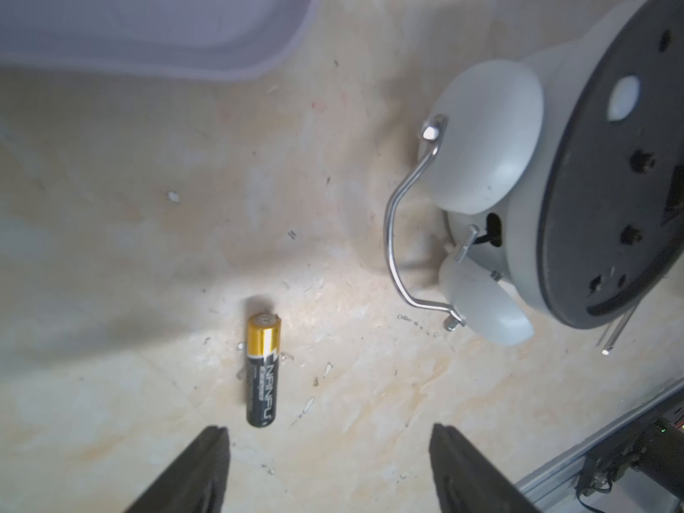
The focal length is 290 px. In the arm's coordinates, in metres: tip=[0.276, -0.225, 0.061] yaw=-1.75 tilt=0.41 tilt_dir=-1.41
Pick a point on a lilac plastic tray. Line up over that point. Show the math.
Lilac plastic tray: at (207, 39)
Spot straight below the gripper: (282, 350)
Error right in the image: about -0.020 m
Error up in the image: about 0.112 m
Image right, in the arm's axes = (cos(yaw), sin(yaw)) = (cos(-1.75), sin(-1.75)) = (-0.178, -0.984)
Image up, in the arm's axes = (-sin(yaw), cos(yaw)) = (0.984, -0.178)
Move = error right * image right + error up * image up = -0.020 * (-0.178, -0.984) + 0.112 * (0.984, -0.178) = (0.114, 0.000) m
Target = tip + move = (0.276, -0.225) + (0.114, 0.000) = (0.390, -0.225) m
Length of the move = sqrt(0.114^2 + 0.000^2) = 0.114 m
Lined up before moving (within 0.02 m)? 0.114 >= 0.02, so no
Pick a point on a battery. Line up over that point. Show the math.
Battery: at (264, 323)
Spot straight below the gripper: (282, 350)
Error right in the image: about -0.010 m
Error up in the image: about 0.022 m
Image right, in the arm's axes = (cos(yaw), sin(yaw)) = (cos(-1.75), sin(-1.75)) = (-0.178, -0.984)
Image up, in the arm's axes = (-sin(yaw), cos(yaw)) = (0.984, -0.178)
Move = error right * image right + error up * image up = -0.010 * (-0.178, -0.984) + 0.022 * (0.984, -0.178) = (0.023, 0.006) m
Target = tip + move = (0.276, -0.225) + (0.023, 0.006) = (0.299, -0.219) m
Length of the move = sqrt(0.023^2 + 0.006^2) = 0.024 m
Lined up before moving (within 0.02 m)? 0.024 >= 0.02, so no
